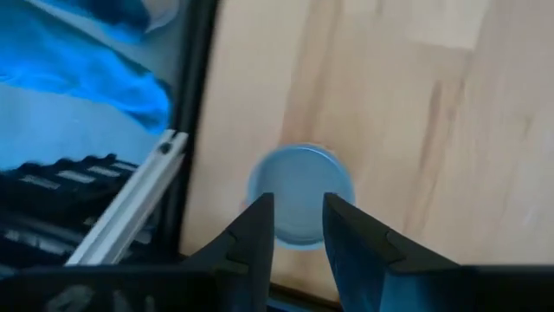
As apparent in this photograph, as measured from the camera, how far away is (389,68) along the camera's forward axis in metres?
0.201

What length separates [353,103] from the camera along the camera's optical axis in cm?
20.8

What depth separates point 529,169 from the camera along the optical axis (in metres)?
0.188

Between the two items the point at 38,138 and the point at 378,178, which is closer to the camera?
the point at 378,178

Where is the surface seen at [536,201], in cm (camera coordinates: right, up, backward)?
(17.8, -3.2, -18.9)

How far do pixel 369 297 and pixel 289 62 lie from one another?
0.589 feet

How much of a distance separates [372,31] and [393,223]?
0.142 meters

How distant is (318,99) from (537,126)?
147 mm

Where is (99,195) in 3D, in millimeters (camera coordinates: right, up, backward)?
(-190, -44, -302)

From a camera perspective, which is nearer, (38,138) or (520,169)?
(520,169)

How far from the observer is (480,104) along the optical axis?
0.191m

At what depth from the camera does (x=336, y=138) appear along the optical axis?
8.40 inches

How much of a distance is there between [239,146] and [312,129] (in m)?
0.061

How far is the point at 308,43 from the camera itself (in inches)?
8.32

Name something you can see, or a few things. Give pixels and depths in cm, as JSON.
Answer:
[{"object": "upright can", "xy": [300, 195], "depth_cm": 16.6}]

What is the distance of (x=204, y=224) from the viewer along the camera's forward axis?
24.4 cm

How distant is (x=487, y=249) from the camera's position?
0.198 meters
